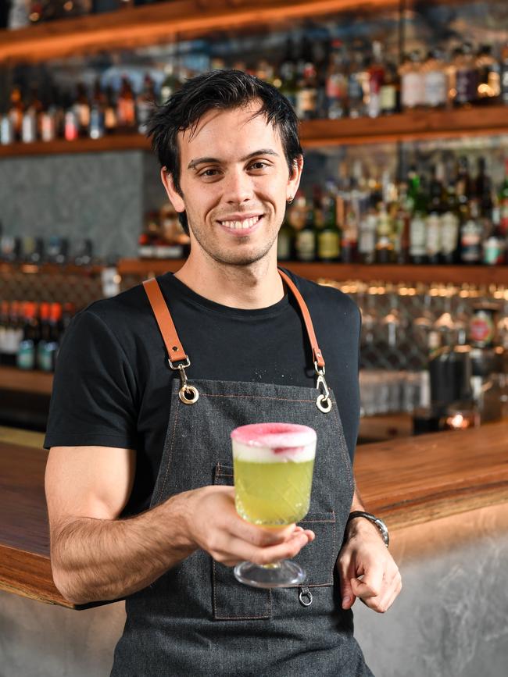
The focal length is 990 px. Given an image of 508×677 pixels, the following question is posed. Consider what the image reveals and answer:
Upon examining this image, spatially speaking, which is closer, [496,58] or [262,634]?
[262,634]

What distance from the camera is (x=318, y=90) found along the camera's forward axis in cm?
405

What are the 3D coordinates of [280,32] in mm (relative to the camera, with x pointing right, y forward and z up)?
(120, 4418, 1366)

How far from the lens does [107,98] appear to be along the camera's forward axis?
4.97 m

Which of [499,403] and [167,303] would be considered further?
[499,403]

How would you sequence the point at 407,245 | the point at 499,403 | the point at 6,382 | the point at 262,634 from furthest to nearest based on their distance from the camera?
1. the point at 6,382
2. the point at 407,245
3. the point at 499,403
4. the point at 262,634

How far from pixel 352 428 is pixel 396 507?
28 cm

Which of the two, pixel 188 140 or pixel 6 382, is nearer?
pixel 188 140

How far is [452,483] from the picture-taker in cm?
200

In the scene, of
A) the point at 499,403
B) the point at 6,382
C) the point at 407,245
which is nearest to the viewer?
the point at 499,403

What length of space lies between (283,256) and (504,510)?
6.85ft

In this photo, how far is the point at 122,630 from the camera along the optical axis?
1.76 metres

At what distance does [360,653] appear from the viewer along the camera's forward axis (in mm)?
1612

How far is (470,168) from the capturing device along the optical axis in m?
3.96

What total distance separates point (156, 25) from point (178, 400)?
329cm

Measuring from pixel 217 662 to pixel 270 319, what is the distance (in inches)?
21.3

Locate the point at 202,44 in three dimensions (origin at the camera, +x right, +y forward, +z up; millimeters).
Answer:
(-243, 4641, 1376)

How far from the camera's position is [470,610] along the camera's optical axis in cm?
219

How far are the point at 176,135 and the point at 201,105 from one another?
83 millimetres

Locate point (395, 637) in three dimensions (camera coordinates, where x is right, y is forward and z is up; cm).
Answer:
(29, 206, -62)

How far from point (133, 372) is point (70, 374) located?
0.31ft

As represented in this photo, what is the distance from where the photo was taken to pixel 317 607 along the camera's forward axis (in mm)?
1517

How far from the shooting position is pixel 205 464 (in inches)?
57.5
